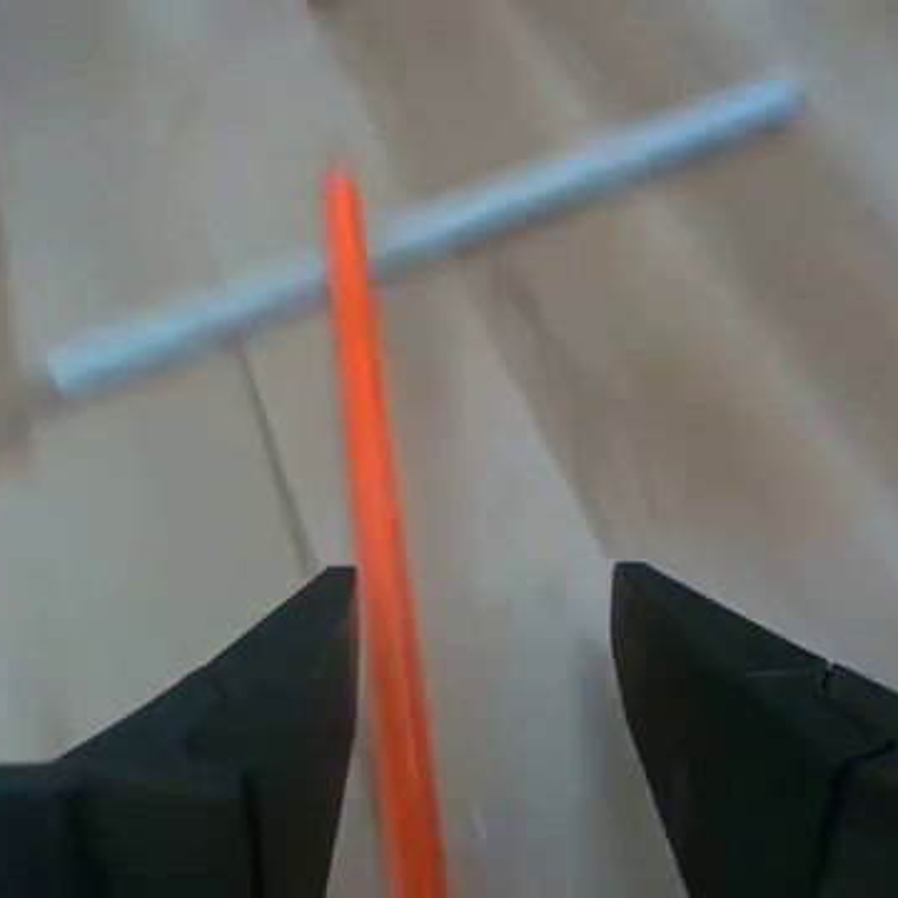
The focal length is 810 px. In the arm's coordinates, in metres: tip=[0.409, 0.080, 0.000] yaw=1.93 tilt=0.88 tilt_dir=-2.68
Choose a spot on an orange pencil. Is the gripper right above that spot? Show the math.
Orange pencil: pixel (370, 502)
Where the gripper would land: (490, 633)
Gap right in the image ≈ -0.019 m
Gap up in the image ≈ 0.022 m
Image right, in the arm's axes = (cos(yaw), sin(yaw)) = (cos(1.93), sin(1.93)) = (-0.352, 0.936)
Image up, in the arm's axes = (-sin(yaw), cos(yaw)) = (-0.936, -0.352)
Move = gap right × image right + gap up × image up = -0.019 × (-0.352, 0.936) + 0.022 × (-0.936, -0.352) = (-0.014, -0.026) m
Goal = tip + move = (0.409, 0.080) + (-0.014, -0.026) = (0.395, 0.054) m
Distance to move = √((-0.014)² + (-0.026)²) = 0.030 m
Lined up (within 0.02 m)? 0.030 ≥ 0.02, so no
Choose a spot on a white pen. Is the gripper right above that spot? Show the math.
White pen: pixel (407, 238)
Where the gripper would land: (490, 633)
Gap right in the image ≈ -0.013 m
Gap up in the image ≈ 0.084 m
Image right, in the arm's axes = (cos(yaw), sin(yaw)) = (cos(1.93), sin(1.93)) = (-0.352, 0.936)
Image up, in the arm's axes = (-sin(yaw), cos(yaw)) = (-0.936, -0.352)
Move = gap right × image right + gap up × image up = -0.013 × (-0.352, 0.936) + 0.084 × (-0.936, -0.352) = (-0.074, -0.042) m
Goal = tip + move = (0.409, 0.080) + (-0.074, -0.042) = (0.335, 0.038) m
Distance to move = √((-0.074)² + (-0.042)²) = 0.085 m
Lined up (within 0.02 m)? 0.085 ≥ 0.02, so no
